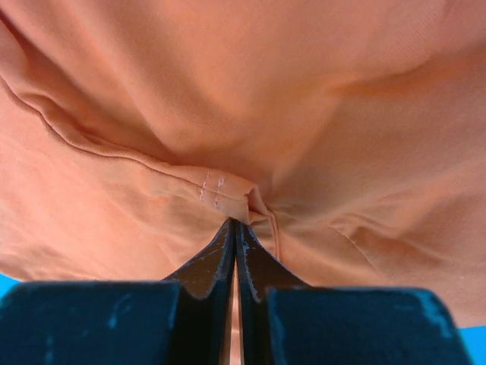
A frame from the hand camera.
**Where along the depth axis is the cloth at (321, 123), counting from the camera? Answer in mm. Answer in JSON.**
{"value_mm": 107}

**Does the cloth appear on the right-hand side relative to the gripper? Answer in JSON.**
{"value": true}

